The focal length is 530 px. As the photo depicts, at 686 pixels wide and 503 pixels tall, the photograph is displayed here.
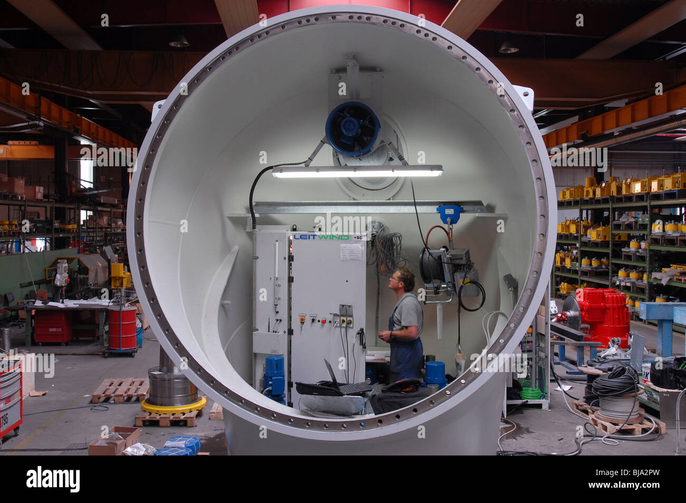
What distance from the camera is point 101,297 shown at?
10.6 m

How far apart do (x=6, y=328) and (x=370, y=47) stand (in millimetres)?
7514

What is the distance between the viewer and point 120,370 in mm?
7457

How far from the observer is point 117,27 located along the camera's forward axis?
25.7 feet

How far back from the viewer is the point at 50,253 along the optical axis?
11180 mm

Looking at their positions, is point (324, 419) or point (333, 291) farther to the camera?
point (333, 291)

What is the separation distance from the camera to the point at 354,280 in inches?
201

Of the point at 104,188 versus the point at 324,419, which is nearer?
the point at 324,419

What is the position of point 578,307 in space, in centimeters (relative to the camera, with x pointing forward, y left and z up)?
(834, -372, -89)

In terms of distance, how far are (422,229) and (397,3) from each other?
2326 mm

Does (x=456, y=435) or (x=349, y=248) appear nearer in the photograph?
(x=456, y=435)

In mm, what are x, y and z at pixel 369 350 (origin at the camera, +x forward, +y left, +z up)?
(5469, -276, -1028)

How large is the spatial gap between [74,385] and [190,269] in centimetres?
469

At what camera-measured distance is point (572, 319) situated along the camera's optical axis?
8.41 meters

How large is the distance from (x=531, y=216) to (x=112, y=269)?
9.90m

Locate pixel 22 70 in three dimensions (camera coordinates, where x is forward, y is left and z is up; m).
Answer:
(7.95, 4.82, 2.73)

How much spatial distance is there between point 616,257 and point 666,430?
756 cm

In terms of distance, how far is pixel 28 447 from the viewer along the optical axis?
4.73m

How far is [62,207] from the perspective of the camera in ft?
42.7

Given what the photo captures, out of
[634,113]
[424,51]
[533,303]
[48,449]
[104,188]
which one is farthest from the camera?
[104,188]

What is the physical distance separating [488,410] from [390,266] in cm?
265

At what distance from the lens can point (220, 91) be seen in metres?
2.83

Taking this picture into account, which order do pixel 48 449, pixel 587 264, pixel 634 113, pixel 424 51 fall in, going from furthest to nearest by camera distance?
1. pixel 587 264
2. pixel 634 113
3. pixel 48 449
4. pixel 424 51
